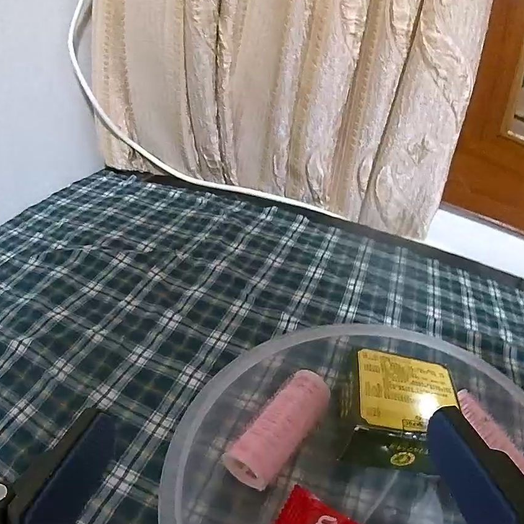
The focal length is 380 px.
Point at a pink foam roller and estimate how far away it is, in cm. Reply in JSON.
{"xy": [256, 458], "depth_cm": 16.6}
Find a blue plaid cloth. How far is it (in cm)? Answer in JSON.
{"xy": [117, 292], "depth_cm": 27.5}
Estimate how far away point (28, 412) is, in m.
0.18
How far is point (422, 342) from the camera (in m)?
0.23
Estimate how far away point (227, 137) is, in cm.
40.0
